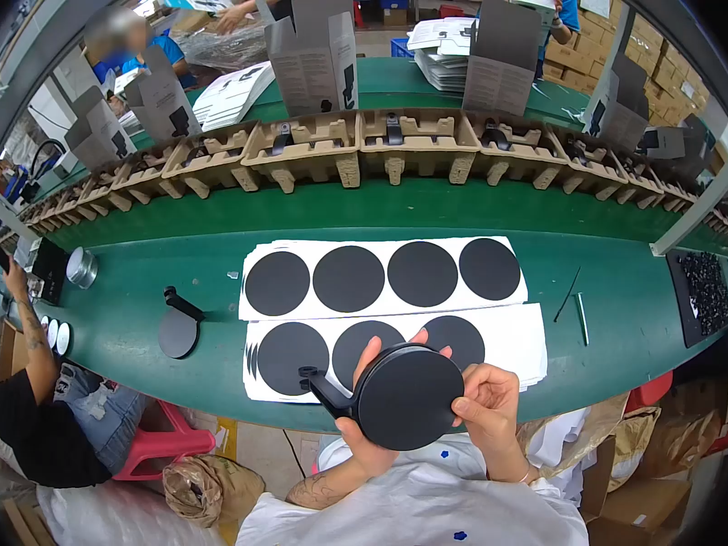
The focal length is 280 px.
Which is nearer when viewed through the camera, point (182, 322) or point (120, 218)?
point (182, 322)

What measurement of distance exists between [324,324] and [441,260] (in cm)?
17.7

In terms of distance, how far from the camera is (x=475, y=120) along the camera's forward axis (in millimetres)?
498

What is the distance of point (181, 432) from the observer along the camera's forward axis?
0.811m

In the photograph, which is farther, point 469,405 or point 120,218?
point 120,218

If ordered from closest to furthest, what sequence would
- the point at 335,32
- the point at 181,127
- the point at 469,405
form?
the point at 469,405, the point at 335,32, the point at 181,127

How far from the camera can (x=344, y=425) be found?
0.189 meters

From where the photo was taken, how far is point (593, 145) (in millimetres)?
464

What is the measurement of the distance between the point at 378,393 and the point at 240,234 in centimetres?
43.2

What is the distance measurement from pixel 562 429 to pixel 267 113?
138.8 cm

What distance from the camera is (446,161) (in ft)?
1.658

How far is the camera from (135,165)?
1.740 ft

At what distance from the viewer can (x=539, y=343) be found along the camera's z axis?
1.070 feet

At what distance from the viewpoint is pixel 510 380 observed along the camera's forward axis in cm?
23.8

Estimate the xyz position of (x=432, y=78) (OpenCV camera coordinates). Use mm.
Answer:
(224, -608, 699)

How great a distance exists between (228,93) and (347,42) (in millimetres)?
488

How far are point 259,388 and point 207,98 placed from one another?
968mm

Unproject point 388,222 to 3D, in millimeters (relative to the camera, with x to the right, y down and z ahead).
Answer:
(45, -92, 510)

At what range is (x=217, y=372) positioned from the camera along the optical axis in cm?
38.9

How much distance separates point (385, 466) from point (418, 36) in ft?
3.551

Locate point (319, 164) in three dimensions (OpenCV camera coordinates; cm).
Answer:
(-8.5, -21.3, 51.5)

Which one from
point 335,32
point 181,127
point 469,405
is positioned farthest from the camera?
point 181,127
